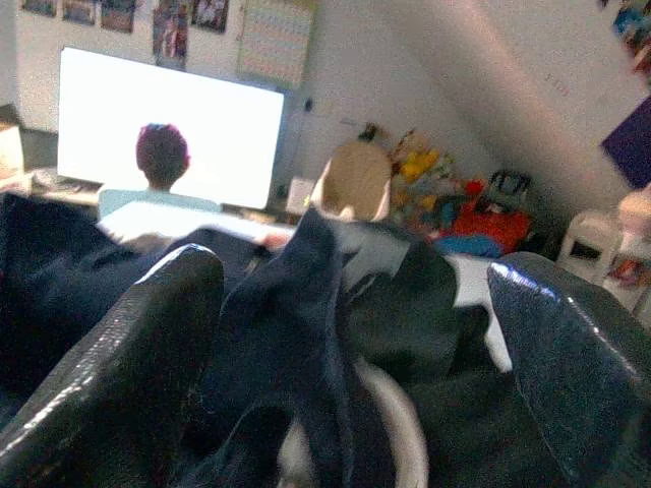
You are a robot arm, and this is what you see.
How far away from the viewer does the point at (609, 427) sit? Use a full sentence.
The depth of the point at (609, 427) is 63 mm.
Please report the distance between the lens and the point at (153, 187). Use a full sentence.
From the viewpoint of this photo, the point at (153, 187) is 1118 mm away.
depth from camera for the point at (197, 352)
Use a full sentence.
As far as I can tell, the point at (197, 352) is 84 mm from the camera.
